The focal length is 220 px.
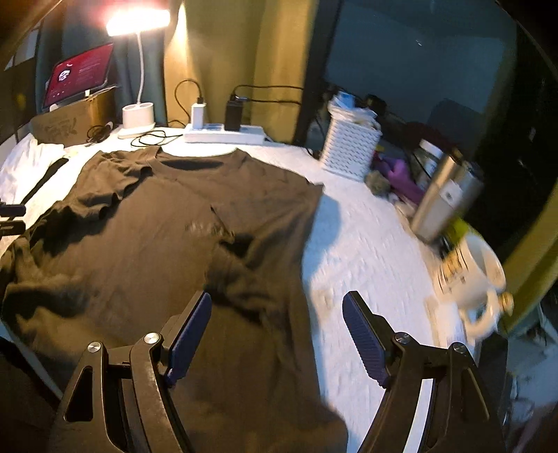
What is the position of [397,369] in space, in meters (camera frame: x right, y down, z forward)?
(0.041, 0.045, 0.055)

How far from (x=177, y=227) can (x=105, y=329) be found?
0.152 metres

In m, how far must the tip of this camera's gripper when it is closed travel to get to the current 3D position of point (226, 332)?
0.077

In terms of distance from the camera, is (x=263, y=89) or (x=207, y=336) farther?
(x=263, y=89)

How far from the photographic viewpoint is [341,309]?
0.207m

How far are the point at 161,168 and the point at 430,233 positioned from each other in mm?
458

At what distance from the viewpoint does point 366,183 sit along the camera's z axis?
40.8 centimetres

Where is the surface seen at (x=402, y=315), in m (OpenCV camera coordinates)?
(0.145, 0.091, 0.207)

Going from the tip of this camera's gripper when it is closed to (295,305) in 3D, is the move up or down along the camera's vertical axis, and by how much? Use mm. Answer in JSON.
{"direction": "down", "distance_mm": 27}

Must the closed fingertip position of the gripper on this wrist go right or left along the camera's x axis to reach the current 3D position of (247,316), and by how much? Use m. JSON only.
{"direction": "left", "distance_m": 0.028}

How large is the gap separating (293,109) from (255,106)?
10.1 cm

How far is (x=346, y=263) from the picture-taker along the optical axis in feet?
0.829

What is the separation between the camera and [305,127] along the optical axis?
1.476ft

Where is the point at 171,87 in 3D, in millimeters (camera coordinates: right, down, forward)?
(-268, -380, 394)

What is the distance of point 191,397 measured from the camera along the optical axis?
0.123 metres

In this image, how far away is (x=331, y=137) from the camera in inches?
14.61

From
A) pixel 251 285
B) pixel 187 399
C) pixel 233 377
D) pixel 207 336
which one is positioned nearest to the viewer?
pixel 187 399

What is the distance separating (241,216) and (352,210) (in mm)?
179

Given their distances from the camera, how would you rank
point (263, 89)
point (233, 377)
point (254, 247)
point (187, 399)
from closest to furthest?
point (187, 399) → point (233, 377) → point (254, 247) → point (263, 89)

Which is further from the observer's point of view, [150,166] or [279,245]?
[150,166]

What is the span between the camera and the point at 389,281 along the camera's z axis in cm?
24.2

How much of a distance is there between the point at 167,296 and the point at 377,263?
0.825ft

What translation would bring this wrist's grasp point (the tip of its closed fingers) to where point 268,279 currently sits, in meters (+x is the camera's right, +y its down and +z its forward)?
(-0.010, 0.004, 0.077)

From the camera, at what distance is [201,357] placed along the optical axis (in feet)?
0.494

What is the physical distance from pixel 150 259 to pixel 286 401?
0.649 feet

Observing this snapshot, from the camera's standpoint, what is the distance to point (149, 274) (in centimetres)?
19.6

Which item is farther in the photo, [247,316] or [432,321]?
[432,321]
